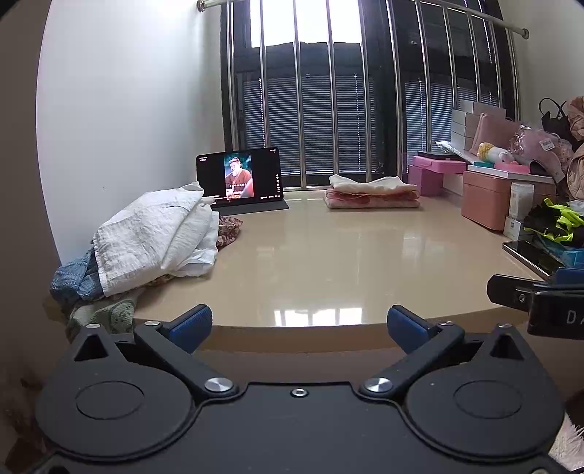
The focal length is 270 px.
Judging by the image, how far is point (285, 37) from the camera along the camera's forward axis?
34.95 inches

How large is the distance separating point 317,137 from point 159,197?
737 mm

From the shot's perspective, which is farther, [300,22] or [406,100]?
[406,100]

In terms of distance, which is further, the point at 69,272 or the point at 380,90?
the point at 380,90

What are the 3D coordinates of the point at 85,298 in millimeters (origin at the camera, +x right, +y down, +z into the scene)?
(-325, 89, 313)

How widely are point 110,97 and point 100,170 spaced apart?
176 mm

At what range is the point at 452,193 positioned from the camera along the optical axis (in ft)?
2.683

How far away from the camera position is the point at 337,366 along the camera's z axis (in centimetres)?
31.8

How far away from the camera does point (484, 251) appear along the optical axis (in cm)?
45.6

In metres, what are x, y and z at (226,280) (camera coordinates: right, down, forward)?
(-0.116, 0.064, 0.419)

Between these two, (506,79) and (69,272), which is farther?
(506,79)

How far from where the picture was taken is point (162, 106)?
0.673m

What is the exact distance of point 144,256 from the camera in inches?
14.66

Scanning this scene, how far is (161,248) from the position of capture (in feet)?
1.279

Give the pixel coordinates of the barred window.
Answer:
(328,109)

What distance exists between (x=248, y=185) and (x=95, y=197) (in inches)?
21.09

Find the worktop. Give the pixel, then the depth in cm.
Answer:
(328, 255), 49.3 cm

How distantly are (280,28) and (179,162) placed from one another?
69.0 centimetres

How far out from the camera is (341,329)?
0.305 m
